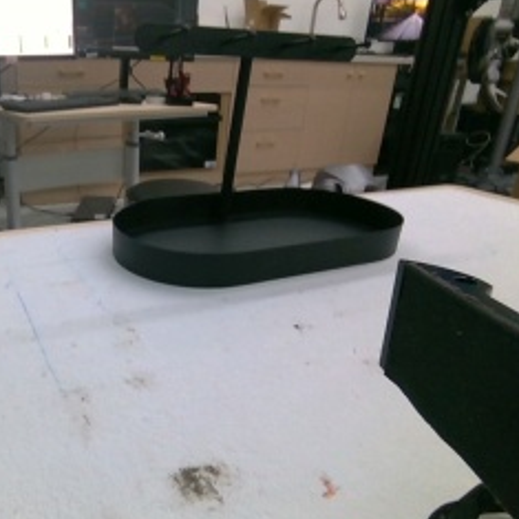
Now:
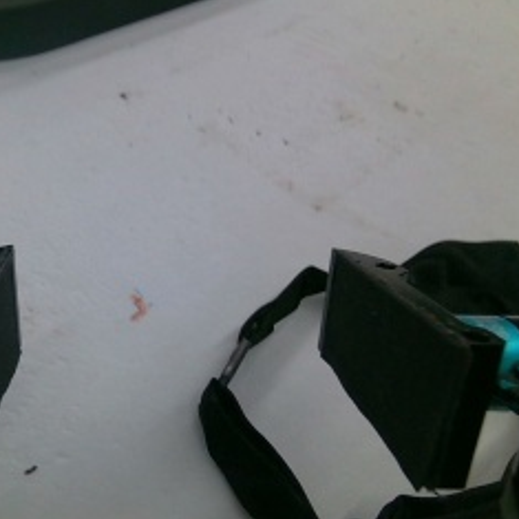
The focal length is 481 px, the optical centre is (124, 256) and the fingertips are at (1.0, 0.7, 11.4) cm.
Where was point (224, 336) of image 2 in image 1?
out of view
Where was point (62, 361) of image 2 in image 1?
[267, 515]
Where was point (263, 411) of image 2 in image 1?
out of view
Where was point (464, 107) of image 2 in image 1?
out of view
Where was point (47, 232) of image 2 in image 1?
[245, 416]
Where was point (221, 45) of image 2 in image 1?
[376, 300]
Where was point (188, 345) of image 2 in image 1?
out of view
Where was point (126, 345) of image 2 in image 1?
[321, 515]
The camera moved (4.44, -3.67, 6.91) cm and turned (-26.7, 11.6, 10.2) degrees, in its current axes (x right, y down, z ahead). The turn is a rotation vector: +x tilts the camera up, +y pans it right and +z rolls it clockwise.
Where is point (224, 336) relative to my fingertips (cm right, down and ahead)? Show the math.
In image 1: out of view, so can't triangulate
Depth: about 16.3 cm
Right of the camera = (x - centre x) * depth / focal length = (224 - 124) * 16.3 / 481 = 3.4 cm
Down from the camera = (y - centre y) * depth / focal length = (336 - 256) * 16.3 / 481 = 2.7 cm
From the fingertips = (right, down, depth) - fingertips = (3.4, 2.7, 16.3) - (1.0, 0.7, 11.4) = (2.4, 2.0, 4.9) cm
Between the fingers? no
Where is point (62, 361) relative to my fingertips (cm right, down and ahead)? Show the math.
In image 1: (267, 515)
Lens distortion: small
Corrected for the turn = (267, 515) rotated by (26.7, -11.6, -10.2) degrees = (173, 249)
Disparity in y = 249 - 361 = -112 px
Pixels from centre = 249 - 256 = -7 px
Depth = (focal length * move down - pixels from centre * move ahead) / disparity = (481 * (-3.67) - (-7) * 6.91) / (-112) = (-1765.27 - (-48.37)) / (-112) = -1716.9 / (-112) = 15.3 cm
Right of the camera = (x - centre x) * depth / focal length = (62 - 124) * 15.3 / 481 = -2.0 cm
Down from the camera = (y - centre y) * depth / focal length = (361 - 256) * 15.3 / 481 = 3.3 cm
From the fingertips = (right, down, depth) - fingertips = (-2.0, 3.3, 15.3) - (1.0, 0.7, 11.4) = (-3.0, 2.6, 3.9) cm
Between the fingers? no
